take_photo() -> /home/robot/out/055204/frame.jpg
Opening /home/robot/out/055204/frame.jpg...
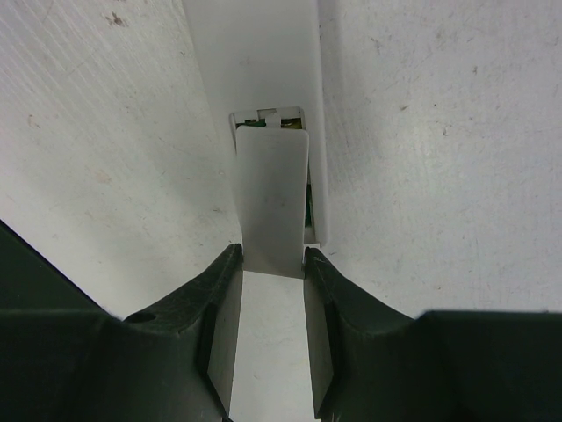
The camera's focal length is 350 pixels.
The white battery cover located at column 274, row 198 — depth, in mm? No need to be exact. 123
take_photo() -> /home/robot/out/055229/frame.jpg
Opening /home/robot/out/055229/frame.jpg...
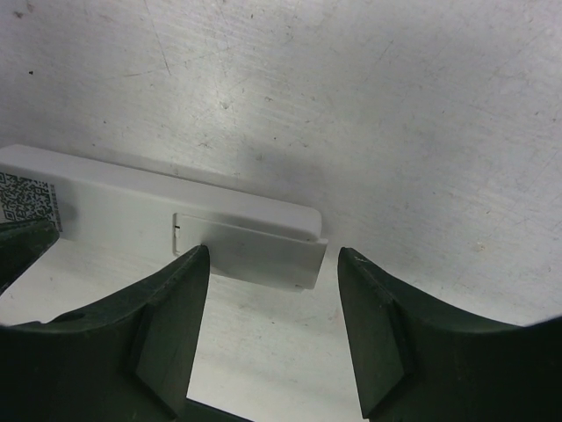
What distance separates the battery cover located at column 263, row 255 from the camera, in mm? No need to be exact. 145
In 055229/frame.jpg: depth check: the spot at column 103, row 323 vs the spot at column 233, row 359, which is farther spot at column 233, row 359
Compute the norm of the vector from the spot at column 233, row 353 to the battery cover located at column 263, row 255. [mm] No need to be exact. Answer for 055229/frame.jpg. 100
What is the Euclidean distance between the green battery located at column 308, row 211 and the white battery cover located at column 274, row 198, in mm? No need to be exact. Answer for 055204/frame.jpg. 15
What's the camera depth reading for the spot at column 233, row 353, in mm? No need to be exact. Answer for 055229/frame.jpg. 214
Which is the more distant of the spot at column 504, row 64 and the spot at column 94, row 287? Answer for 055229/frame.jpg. spot at column 94, row 287
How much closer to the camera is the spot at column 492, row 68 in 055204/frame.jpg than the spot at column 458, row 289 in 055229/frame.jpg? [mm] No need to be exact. 52
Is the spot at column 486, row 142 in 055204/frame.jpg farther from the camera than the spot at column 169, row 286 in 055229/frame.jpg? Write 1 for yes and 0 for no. 1
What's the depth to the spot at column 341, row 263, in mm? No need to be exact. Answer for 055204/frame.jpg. 176
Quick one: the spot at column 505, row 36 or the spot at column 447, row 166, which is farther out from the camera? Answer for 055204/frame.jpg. spot at column 447, row 166
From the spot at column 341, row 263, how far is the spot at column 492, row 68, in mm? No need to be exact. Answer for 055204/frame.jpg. 104
